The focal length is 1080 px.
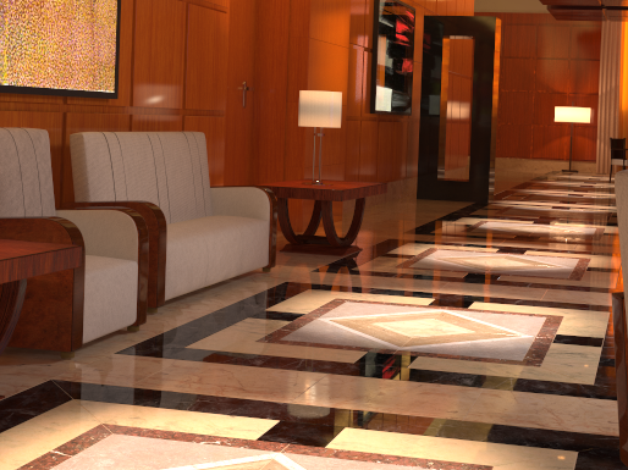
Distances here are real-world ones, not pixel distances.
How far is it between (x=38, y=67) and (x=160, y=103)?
1596 millimetres

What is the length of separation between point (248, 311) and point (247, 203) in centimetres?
152

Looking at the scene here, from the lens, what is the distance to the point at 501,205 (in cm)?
1400

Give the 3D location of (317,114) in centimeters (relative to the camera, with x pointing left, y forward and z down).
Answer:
(-2, 834, -93)

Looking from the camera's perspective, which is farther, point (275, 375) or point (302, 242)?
point (302, 242)

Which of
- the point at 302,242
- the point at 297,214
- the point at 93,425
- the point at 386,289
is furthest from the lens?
the point at 297,214

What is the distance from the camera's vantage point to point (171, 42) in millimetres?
7480

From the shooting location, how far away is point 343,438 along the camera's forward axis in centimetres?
370

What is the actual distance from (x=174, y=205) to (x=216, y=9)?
208 centimetres

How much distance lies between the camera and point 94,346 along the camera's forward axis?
5042 mm

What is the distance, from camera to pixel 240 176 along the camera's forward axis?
9.90m

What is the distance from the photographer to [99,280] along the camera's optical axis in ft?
16.1

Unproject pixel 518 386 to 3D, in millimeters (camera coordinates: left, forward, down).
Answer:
(-841, 4453, 622)

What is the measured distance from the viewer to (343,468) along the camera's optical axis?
11.1 ft

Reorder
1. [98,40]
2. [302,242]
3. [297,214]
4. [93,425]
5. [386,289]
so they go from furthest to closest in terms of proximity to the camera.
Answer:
[297,214], [302,242], [386,289], [98,40], [93,425]

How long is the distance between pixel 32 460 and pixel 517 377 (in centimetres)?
207

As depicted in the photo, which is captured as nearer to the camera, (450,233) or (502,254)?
(502,254)

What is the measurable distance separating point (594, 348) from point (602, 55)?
20667 mm

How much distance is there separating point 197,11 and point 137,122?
1.19 meters

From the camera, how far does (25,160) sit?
5075mm

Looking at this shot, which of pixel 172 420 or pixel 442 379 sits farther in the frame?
pixel 442 379

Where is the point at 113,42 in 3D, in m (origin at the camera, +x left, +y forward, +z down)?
(1.21, 6.59, -1.17)

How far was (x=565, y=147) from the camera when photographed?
994 inches
